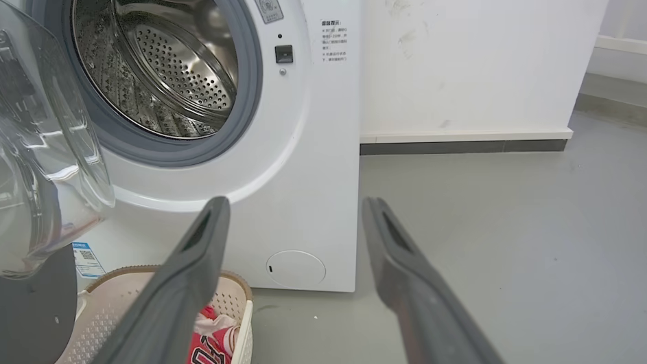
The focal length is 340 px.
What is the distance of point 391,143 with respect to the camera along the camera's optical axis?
1.127 m

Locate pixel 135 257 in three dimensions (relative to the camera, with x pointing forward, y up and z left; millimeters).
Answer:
(641, -152, 378)

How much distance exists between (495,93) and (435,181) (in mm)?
307

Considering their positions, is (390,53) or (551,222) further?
(390,53)

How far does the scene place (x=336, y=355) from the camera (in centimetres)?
59.0

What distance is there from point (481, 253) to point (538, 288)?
12.3cm

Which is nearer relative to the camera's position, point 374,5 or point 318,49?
point 318,49

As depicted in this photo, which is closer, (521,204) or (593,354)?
(593,354)

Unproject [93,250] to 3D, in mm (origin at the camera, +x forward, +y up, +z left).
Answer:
(639, -139, 467)

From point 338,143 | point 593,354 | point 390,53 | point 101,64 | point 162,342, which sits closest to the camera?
point 162,342

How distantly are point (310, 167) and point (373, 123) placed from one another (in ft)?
2.070

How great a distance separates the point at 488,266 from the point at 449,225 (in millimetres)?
140

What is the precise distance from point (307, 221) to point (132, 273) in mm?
326

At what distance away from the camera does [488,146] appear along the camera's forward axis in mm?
1120

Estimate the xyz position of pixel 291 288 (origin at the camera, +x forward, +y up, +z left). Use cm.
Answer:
(66.9, -21.3, 6.6)

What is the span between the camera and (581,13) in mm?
913

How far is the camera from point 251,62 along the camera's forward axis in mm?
438

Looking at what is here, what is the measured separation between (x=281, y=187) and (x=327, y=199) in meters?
0.075

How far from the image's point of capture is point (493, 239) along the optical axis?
0.821 metres

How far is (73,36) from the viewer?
1.608ft

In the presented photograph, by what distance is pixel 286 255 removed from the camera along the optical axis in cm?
61.3

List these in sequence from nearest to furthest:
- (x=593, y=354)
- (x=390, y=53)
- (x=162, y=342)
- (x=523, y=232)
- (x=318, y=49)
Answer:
(x=162, y=342) → (x=318, y=49) → (x=593, y=354) → (x=523, y=232) → (x=390, y=53)

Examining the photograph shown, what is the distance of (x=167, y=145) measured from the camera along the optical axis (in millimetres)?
535
